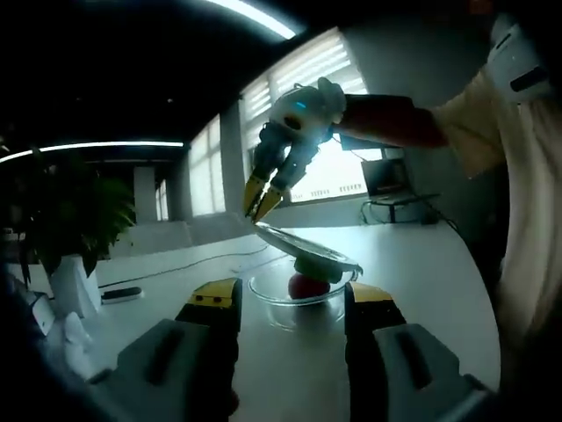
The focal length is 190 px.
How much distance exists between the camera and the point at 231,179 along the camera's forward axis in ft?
8.79

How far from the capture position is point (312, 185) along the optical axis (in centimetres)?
183.1

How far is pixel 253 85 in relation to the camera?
2314 millimetres

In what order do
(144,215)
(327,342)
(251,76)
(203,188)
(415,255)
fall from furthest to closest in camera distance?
(144,215)
(203,188)
(251,76)
(415,255)
(327,342)

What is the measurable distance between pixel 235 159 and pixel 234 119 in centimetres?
66.1

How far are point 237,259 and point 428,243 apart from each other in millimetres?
639

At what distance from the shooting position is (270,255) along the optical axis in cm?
64.2

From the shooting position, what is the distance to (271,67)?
1.97 metres

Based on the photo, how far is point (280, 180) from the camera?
24.1 cm

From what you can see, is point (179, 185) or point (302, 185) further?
point (179, 185)

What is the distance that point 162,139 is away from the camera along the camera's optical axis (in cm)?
347.9

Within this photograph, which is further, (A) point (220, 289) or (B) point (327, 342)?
(B) point (327, 342)

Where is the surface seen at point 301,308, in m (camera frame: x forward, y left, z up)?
(0.268, -0.025, -0.174)

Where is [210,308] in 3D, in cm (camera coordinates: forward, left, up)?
(7.8, 3.9, -5.5)

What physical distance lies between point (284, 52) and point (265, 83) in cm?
51.1

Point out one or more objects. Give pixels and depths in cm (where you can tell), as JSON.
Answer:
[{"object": "clear food storage container", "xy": [299, 306]}, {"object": "white tabletop", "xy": [421, 264], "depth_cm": 31.5}]

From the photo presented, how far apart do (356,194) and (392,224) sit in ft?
2.31

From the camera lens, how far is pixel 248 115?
2.42 metres
